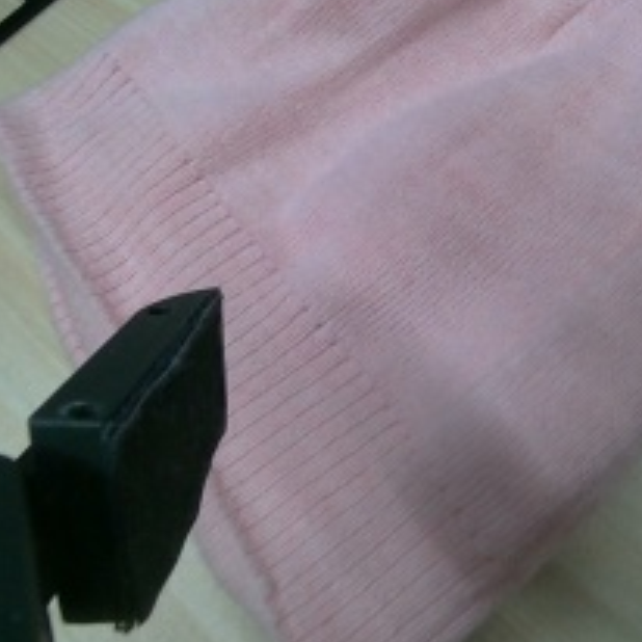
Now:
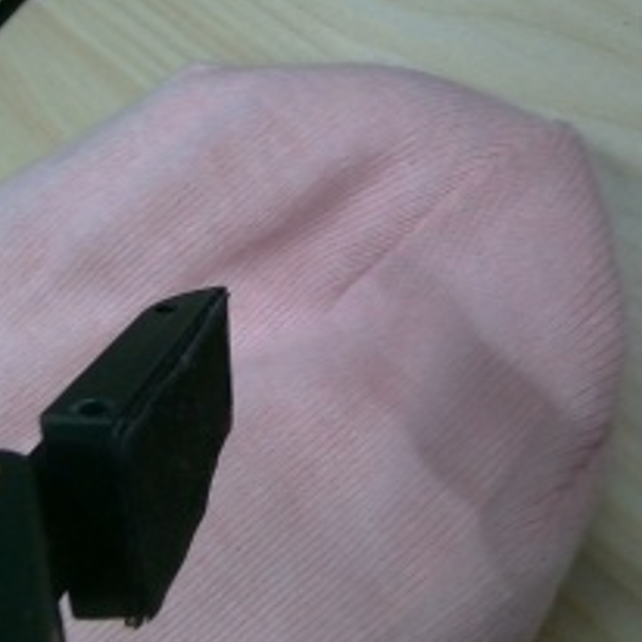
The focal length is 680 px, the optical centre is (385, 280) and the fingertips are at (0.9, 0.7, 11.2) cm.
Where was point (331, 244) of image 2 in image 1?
out of view
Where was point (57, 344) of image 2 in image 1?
[290, 79]
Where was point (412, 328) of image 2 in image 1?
[617, 55]
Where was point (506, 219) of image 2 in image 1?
out of view
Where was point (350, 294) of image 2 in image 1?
[564, 29]
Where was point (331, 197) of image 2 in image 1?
out of view
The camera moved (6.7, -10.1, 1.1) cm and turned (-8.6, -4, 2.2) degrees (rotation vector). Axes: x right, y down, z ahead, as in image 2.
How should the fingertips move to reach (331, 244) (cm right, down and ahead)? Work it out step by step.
In image 1: out of view, so can't triangulate
Depth by eye ≈ 15.7 cm
Right of the camera = (x - centre x) · depth / focal length = (331 - 385) · 15.7 / 680 = -1.2 cm
Down from the camera = (y - centre y) · depth / focal length = (244 - 280) · 15.7 / 680 = -0.8 cm
Offset = (right, down, depth) - fingertips = (-1.2, -0.8, 15.7) - (0.9, 0.7, 11.2) = (-2.1, -1.5, 4.5) cm
Is that point where the fingertips would close? no
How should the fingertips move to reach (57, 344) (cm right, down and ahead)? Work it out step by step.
In image 1: (290, 79)
Lens distortion: small
Without the rotation = (290, 79) rotated by (8.6, 4, -2.2) degrees = (324, -33)
Shift in y = -33 - 344 = -377 px
Pixels from centre = -33 - 280 = -313 px
Depth = (focal length · move down - pixels from centre · move ahead) / shift = (680 · (-10.1) - (-313) · 1.1) / (-377) = (-6868 - (-344.3)) / (-377) = -6523.7 / (-377) = 17.3 cm
Right of the camera = (x - centre x) · depth / focal length = (57 - 385) · 17.3 / 680 = -8.3 cm
Down from the camera = (y - centre y) · depth / focal length = (344 - 280) · 17.3 / 680 = 1.6 cm
Offset = (right, down, depth) - fingertips = (-8.3, 1.6, 17.3) - (0.9, 0.7, 11.2) = (-9.2, 0.9, 6.1) cm
Is that point where the fingertips would close? no
